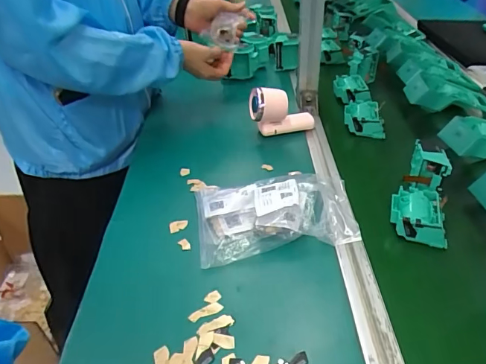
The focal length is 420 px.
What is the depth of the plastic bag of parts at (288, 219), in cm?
57.2
